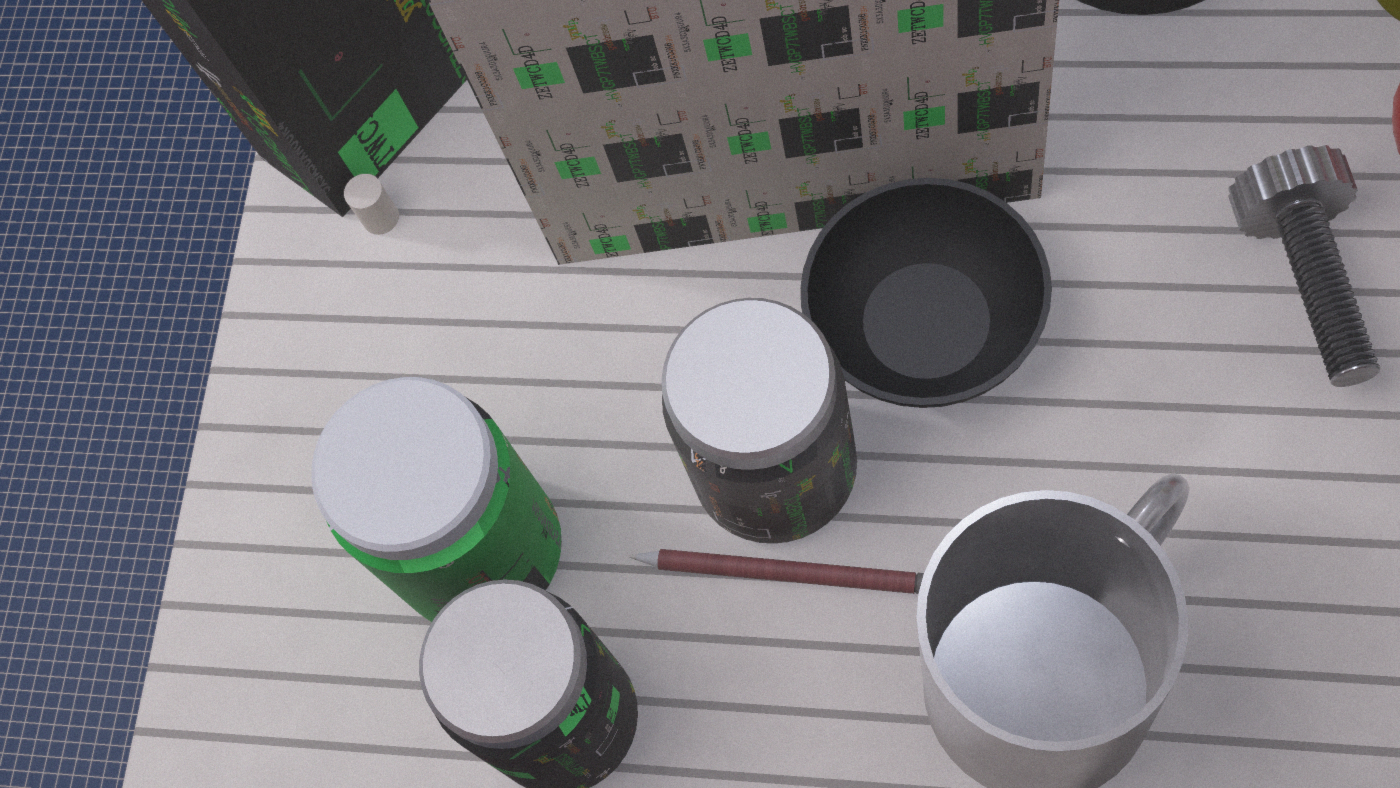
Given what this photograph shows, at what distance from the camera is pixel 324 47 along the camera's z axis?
2.348 feet

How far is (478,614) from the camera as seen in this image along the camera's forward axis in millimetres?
604

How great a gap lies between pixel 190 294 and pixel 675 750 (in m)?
1.24

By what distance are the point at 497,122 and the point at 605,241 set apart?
0.11 meters

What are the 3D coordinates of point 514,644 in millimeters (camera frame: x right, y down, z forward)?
(-64, 86, 598)

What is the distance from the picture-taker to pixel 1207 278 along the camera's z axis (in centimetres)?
72.8

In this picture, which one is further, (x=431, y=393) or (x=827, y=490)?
(x=827, y=490)

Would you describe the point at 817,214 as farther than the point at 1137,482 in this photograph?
Yes

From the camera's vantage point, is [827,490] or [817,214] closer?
[827,490]

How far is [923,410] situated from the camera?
2.375ft

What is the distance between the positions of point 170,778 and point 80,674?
3.347ft

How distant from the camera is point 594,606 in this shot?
713 millimetres

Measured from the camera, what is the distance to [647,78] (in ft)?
2.09

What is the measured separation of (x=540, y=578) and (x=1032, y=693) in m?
0.20

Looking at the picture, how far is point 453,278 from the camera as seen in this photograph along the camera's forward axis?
30.62 inches

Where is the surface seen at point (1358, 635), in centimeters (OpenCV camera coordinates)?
(25.3, 9.3, 66.6)

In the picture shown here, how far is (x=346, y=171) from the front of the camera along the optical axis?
30.63 inches
